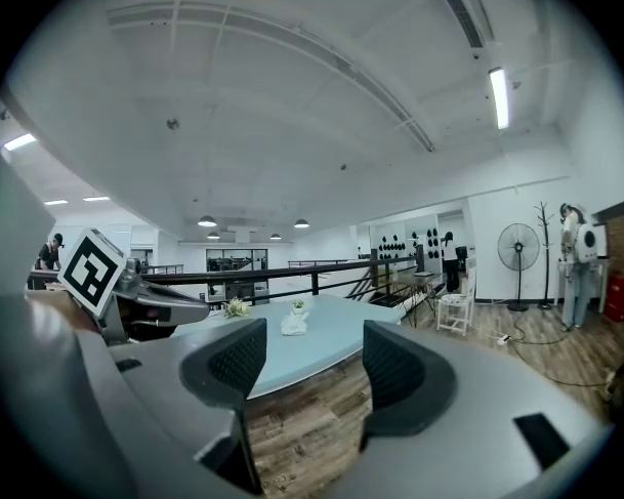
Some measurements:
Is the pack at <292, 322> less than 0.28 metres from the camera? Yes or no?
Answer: no
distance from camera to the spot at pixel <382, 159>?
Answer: About 344 centimetres.
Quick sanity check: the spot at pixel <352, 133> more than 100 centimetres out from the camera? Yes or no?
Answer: yes
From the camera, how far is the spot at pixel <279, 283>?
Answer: The depth is 792 centimetres.
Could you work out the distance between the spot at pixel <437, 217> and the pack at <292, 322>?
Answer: approx 546 centimetres
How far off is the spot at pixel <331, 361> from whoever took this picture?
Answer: 49 centimetres.
